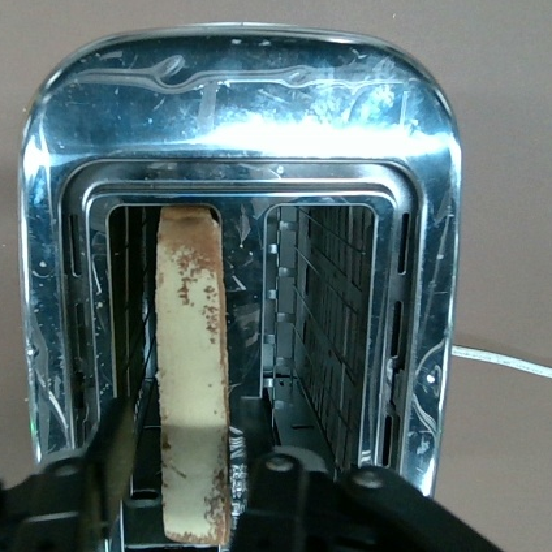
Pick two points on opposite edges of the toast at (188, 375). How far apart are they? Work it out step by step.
Physical size ≈ 1.9 cm
Edges: (155, 376), (227, 375)
Apparent size = √((227 - 155)² + (376 - 375)²) = 72 px
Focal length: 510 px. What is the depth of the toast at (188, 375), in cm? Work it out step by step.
Depth = focal length × physical size / apparent size = 510 × 1.9 / 72 = 13.5 cm
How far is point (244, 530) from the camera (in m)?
0.09
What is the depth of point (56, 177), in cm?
16.0
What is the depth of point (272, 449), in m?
0.13
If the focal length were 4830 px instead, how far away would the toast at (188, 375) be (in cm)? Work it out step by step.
Depth = focal length × physical size / apparent size = 4830 × 1.9 / 72 = 127.5 cm
